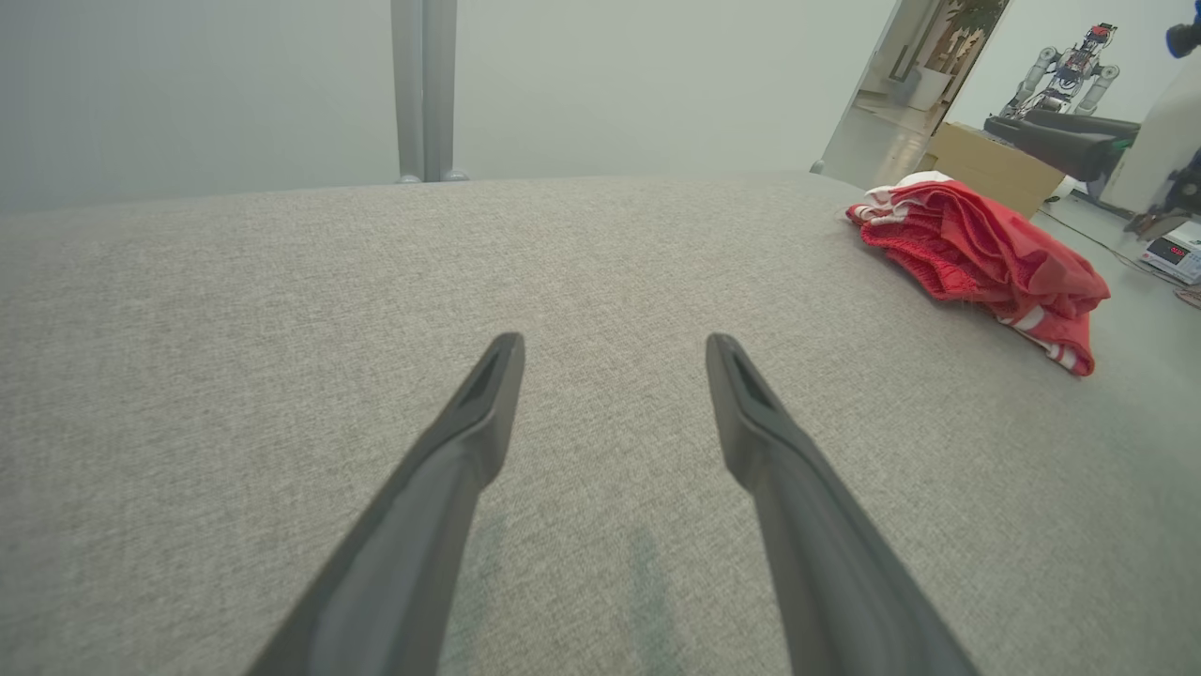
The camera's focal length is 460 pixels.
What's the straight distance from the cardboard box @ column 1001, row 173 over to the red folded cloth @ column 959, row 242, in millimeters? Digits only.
2618
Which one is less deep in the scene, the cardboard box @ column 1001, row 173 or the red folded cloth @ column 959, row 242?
red folded cloth
